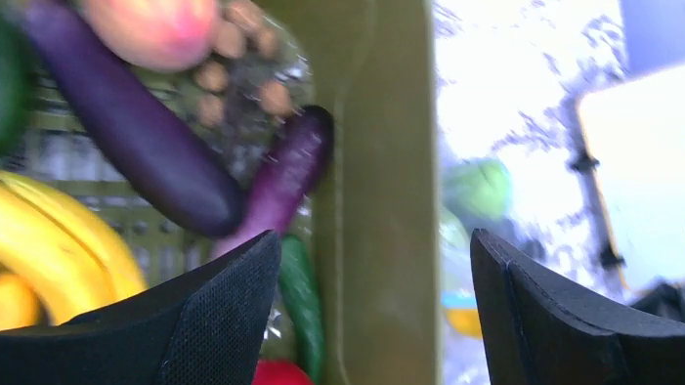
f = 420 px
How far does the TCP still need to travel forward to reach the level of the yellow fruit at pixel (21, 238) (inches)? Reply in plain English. Along where the gripper points, the separation between its tips and the yellow fruit at pixel (21, 238) is 1.0 in.
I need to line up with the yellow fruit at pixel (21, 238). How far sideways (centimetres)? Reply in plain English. I need to move sideways to line up with the yellow fruit at pixel (21, 238), and the move is 16.6 cm left.
